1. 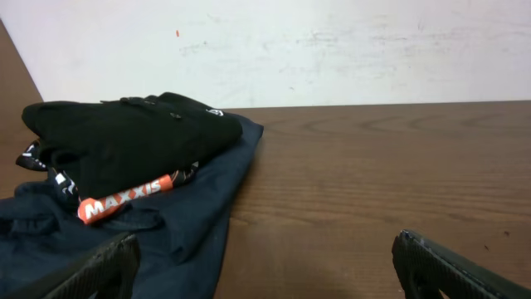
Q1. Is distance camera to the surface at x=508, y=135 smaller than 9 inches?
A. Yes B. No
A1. B

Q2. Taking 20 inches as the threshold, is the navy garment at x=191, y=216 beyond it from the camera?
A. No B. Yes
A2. A

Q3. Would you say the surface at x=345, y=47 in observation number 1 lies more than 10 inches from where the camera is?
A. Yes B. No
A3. A

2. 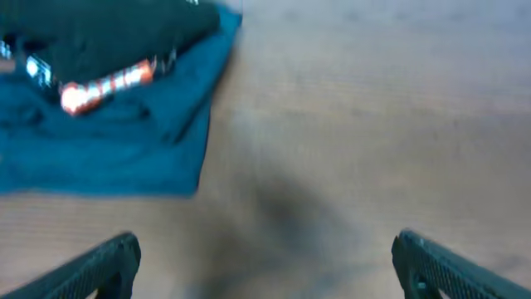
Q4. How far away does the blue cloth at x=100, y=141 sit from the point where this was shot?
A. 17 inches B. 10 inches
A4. B

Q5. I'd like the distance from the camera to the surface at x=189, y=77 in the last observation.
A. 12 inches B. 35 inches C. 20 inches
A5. A

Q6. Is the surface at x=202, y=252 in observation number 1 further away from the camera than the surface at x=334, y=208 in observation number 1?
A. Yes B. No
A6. B

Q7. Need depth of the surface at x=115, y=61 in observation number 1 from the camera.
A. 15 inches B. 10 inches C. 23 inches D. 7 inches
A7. C

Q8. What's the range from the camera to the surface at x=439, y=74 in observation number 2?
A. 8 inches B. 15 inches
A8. B

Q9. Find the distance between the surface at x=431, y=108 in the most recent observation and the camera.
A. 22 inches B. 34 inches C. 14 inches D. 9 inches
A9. C

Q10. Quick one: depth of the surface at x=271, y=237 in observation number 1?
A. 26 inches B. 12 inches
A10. B

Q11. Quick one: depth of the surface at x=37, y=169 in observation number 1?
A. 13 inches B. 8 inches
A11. A

